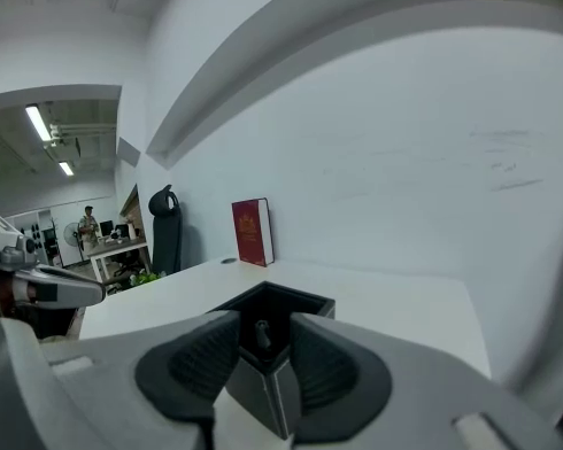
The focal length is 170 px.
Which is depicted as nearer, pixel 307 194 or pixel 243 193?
pixel 307 194

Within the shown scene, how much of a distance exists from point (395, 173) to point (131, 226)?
295.1cm

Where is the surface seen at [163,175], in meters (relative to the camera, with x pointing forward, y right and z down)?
(1.140, -0.905, -0.395)

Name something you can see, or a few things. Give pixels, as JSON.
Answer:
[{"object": "pen", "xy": [262, 334]}]

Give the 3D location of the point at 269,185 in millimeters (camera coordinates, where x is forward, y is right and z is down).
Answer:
(574, -40, -134)

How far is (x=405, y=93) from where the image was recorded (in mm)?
290

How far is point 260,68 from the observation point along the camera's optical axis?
491 millimetres

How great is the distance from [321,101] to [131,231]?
283.0 cm

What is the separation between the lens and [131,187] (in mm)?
1949

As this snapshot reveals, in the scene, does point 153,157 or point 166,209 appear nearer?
point 166,209

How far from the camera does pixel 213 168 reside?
0.758m

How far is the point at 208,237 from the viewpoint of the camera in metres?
0.905

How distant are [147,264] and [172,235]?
2.772m

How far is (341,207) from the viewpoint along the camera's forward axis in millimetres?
442

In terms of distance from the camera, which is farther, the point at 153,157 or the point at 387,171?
the point at 153,157

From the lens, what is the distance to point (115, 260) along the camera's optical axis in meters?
2.350

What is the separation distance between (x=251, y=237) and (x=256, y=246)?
38 millimetres

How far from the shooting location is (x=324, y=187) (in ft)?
1.509
